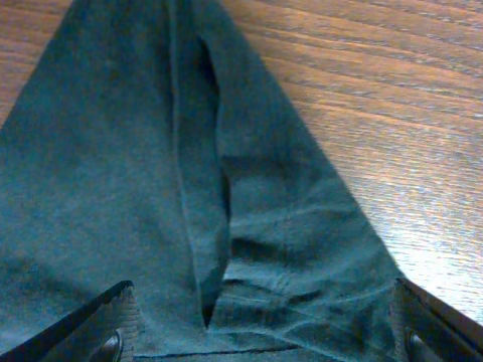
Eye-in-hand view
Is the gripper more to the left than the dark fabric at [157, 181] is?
No.
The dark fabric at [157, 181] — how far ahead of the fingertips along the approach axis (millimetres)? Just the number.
51
